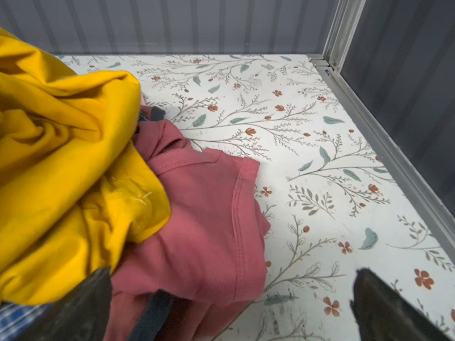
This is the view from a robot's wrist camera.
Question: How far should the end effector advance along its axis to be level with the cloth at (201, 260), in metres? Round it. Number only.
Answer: 0.04

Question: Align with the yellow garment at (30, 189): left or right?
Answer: left

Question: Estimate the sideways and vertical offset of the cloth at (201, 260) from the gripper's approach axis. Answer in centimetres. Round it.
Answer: left 2, down 4

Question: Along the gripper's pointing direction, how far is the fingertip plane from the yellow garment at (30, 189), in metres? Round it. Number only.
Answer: 0.04

